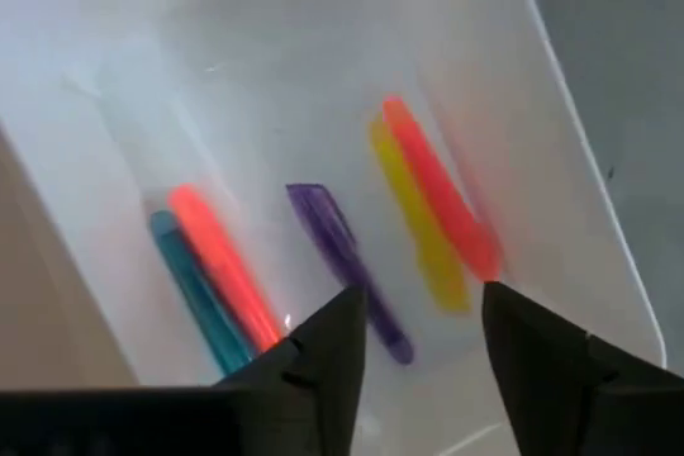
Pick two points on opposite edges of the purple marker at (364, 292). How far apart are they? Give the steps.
Actual size ≈ 8.7 cm
Endpoints: (302, 184), (405, 363)
Size in pixels = √((405 − 302)² + (363 − 184)²) = 207 px
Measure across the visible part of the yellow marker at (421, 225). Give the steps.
Actual size ≈ 9.0 cm
Endpoints: (374, 118), (460, 311)
Size in pixels = √((460 − 374)² + (311 − 118)²) = 211 px
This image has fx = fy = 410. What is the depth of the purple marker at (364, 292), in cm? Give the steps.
Distance from the camera = focal length × actual size / size in pixels = 410 × 8.7 / 207 = 17.2 cm
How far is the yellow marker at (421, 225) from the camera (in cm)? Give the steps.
Distance from the camera = focal length × actual size / size in pixels = 410 × 9.0 / 211 = 17.5 cm
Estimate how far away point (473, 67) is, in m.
0.172
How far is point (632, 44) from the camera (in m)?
0.194
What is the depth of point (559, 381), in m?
0.066
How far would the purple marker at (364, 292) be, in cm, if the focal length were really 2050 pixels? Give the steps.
Distance from the camera = focal length × actual size / size in pixels = 2050 × 8.7 / 207 = 86.2 cm
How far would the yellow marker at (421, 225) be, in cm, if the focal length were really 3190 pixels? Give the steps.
Distance from the camera = focal length × actual size / size in pixels = 3190 × 9.0 / 211 = 136.1 cm
